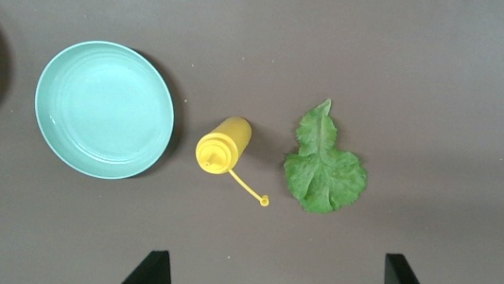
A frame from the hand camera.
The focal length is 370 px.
Input: fingertips to the yellow squeeze bottle, full move in tool frame pls
Measure in millimetres. Reply in plain English.
Output: 79 millimetres left, 9 millimetres up and 236 millimetres forward, gripper frame.
Input: Robot self-check: advance 800 millimetres in gripper direction; still short of the leaf?
Output: No
Input: lateral delta fingertips to the leaf
Measure in millimetres. Reply in plain English.
Output: About 47 millimetres right.
